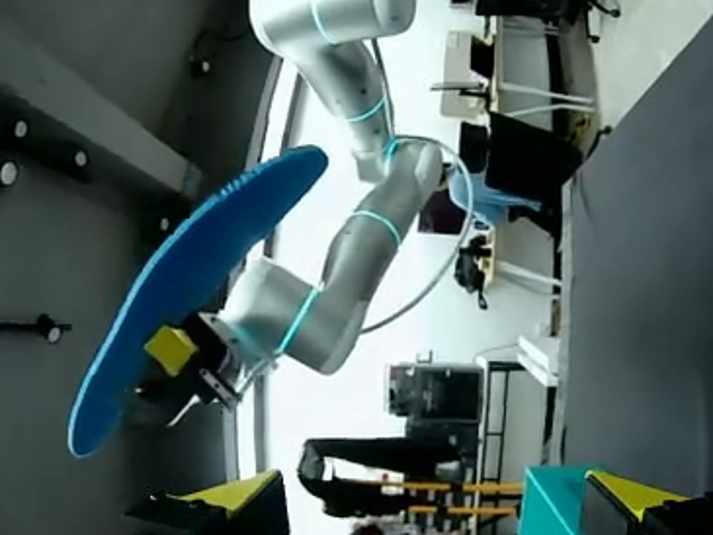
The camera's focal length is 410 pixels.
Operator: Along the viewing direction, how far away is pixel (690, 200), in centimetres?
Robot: 39.6
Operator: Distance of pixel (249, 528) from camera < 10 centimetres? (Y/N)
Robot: Y
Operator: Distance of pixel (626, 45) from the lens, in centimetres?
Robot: 187.0
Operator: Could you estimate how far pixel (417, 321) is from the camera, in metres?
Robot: 3.173
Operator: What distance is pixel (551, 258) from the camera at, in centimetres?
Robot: 289.5
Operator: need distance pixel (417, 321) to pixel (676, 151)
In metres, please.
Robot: 2.811
